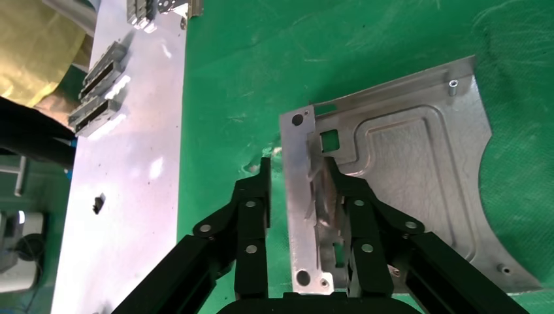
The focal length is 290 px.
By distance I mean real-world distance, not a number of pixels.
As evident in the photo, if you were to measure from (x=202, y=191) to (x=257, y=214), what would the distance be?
0.450 feet

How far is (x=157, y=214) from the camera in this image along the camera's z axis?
476 millimetres

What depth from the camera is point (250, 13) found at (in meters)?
0.260

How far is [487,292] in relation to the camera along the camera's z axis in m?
0.077

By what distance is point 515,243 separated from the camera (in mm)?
130

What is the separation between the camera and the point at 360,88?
0.187 m

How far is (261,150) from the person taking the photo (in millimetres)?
218

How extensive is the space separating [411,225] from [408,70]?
0.352 feet

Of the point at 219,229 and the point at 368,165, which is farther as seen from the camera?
the point at 368,165

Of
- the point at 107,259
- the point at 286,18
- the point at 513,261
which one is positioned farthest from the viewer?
the point at 107,259

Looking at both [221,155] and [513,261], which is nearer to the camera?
[513,261]

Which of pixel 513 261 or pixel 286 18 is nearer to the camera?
pixel 513 261

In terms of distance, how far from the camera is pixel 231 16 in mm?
272

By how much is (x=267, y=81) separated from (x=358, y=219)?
15.5 centimetres

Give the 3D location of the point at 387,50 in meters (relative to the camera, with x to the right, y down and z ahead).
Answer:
(0.071, -0.072, 0.184)

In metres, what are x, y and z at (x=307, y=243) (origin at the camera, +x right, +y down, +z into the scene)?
(0.017, 0.047, 0.160)

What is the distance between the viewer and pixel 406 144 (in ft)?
0.536

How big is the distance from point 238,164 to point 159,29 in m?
0.481

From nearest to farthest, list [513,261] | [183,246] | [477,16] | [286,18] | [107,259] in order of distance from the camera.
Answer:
[183,246] < [513,261] < [477,16] < [286,18] < [107,259]

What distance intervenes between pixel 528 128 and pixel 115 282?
24.49 inches

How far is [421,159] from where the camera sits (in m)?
0.158

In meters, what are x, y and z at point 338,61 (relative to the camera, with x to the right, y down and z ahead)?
(0.043, -0.070, 0.201)

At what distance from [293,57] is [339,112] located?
0.065 metres
